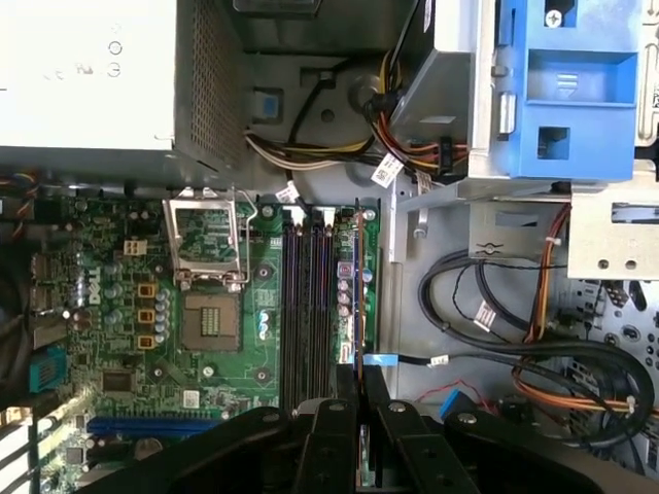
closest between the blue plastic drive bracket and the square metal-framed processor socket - the blue plastic drive bracket
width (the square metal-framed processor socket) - 1.6 inches
